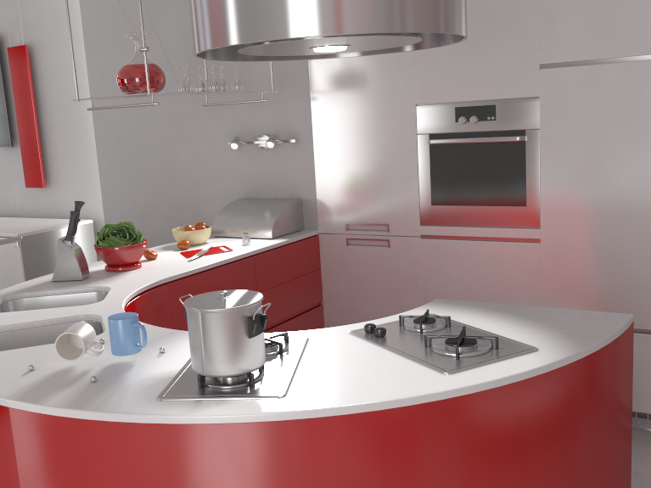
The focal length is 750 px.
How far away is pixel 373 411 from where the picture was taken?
64.2 inches

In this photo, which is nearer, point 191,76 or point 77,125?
point 191,76

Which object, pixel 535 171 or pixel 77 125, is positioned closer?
pixel 535 171

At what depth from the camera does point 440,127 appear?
3.64m

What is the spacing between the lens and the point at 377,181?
386 cm

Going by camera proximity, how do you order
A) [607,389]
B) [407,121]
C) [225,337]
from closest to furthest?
[225,337] < [607,389] < [407,121]

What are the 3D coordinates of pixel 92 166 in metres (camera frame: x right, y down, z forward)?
(-1.61, -0.53, 5.20)

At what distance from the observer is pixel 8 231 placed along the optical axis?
4852 mm

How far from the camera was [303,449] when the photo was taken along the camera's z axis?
5.32 ft

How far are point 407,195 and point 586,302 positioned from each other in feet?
3.25

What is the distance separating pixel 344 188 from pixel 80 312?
5.78 ft

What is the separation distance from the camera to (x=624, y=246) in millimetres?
3304

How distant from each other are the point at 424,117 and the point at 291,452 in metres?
2.38

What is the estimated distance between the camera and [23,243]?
4721 millimetres

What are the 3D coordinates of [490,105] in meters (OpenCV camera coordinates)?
(0.76, -0.64, 3.50)

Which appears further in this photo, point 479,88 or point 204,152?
point 204,152

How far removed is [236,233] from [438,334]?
210cm

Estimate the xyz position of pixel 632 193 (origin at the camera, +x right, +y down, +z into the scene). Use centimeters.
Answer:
(132, -22, 325)

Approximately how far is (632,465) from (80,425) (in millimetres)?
2361

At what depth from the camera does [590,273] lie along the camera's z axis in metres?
3.40

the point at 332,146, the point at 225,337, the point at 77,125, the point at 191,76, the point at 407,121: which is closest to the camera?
the point at 225,337

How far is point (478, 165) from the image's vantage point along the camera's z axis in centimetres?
358

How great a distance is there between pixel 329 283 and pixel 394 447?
97.7 inches
